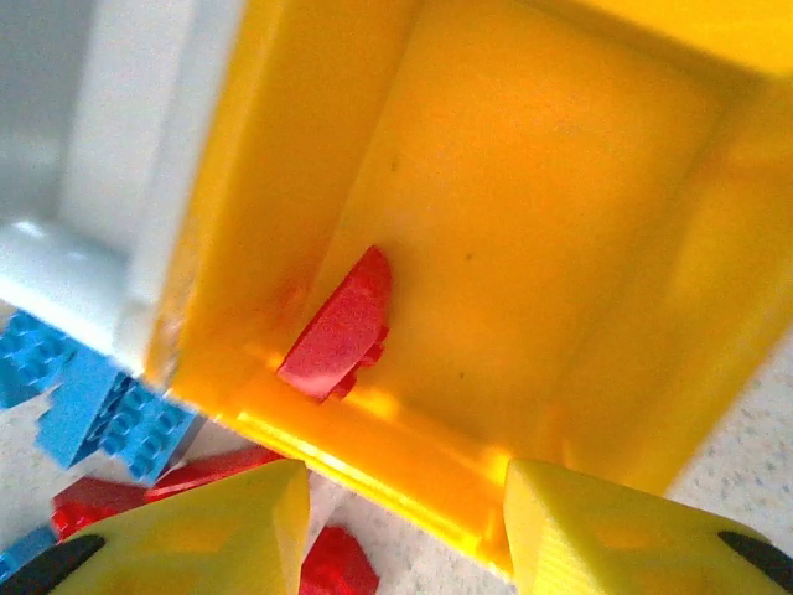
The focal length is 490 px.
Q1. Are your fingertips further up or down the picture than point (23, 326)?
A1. Down.

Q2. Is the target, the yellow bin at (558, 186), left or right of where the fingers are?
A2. Right.

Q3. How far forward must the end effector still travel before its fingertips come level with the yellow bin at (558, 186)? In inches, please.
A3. Approximately 3.6 in.

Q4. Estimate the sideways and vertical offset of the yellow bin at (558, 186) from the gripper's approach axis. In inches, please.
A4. 2.0 in to the right / 1.4 in up.

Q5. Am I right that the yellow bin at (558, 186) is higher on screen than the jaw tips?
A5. Yes.

